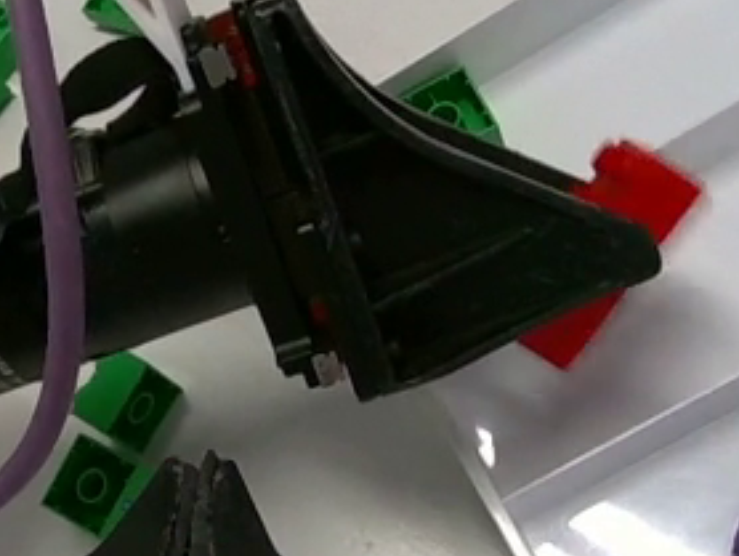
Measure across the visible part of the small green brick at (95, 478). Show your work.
True size ≈ 3.0 cm
Edge pixels: (74, 521), (109, 450)
Apparent size = √((109 - 74)² + (521 - 450)²) = 79 px
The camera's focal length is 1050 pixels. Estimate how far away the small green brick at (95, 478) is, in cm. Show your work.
Distance from the camera = focal length × true size / apparent size = 1050 × 3.0 / 79 = 39.9 cm
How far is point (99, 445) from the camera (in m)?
0.40
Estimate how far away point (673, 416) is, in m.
0.33
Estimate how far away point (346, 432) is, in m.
0.39
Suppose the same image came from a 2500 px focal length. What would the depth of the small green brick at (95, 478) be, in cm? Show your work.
Distance from the camera = focal length × true size / apparent size = 2500 × 3.0 / 79 = 94.9 cm
